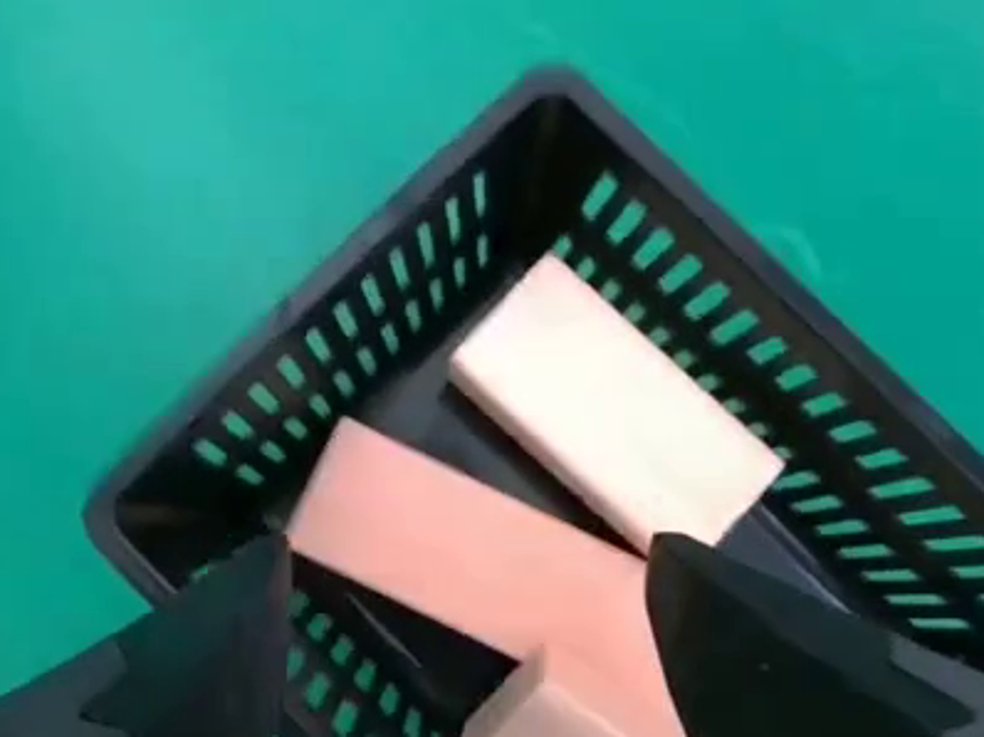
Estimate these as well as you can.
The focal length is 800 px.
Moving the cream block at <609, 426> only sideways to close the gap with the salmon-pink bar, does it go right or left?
left
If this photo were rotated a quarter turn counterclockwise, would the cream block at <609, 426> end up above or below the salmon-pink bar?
above
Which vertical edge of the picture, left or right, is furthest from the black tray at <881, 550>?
left
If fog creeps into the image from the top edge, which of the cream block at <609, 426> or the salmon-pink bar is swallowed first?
the cream block
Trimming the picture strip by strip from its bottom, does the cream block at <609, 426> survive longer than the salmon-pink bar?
yes
